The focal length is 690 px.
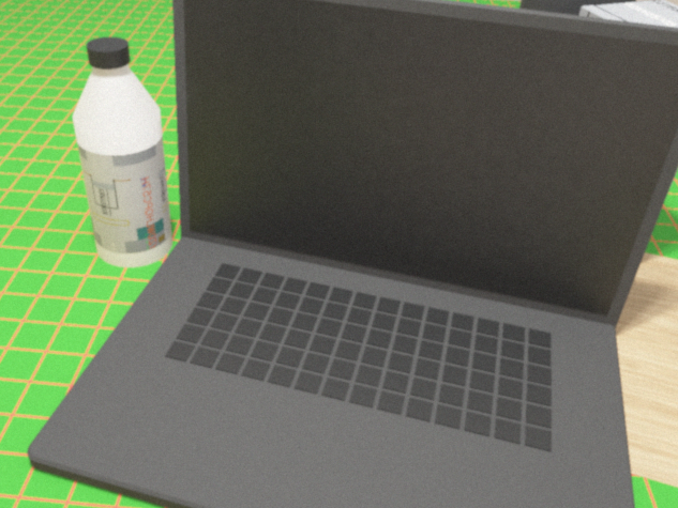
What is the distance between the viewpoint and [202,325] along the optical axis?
508 mm

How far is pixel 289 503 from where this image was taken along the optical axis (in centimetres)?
39.8

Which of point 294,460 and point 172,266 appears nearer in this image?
point 294,460

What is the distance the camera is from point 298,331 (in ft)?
1.672

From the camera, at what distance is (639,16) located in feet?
1.686

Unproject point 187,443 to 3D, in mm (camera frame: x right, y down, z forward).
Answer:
(-94, 118, 425)

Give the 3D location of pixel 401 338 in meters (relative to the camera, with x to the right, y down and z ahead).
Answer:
(0.045, 0.062, 0.511)

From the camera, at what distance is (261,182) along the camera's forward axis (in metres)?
0.547

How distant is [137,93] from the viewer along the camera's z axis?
50.6 centimetres

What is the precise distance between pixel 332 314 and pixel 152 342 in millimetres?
135

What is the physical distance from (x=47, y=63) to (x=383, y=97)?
0.600 metres

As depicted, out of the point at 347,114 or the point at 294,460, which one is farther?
the point at 347,114

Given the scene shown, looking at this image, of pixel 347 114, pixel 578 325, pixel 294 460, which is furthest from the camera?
pixel 578 325

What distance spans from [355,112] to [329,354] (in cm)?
17.5

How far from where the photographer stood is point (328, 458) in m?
0.425

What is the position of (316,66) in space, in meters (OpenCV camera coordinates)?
(-0.016, -0.133, 0.489)

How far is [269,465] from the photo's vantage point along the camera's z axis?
1.368 ft

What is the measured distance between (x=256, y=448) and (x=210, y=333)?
0.350 feet

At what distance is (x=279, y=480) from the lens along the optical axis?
0.409 metres

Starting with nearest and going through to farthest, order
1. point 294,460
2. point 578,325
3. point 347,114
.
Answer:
point 294,460 → point 347,114 → point 578,325

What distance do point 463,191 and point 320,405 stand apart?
0.187 meters

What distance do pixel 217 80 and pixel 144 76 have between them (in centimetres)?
41.5
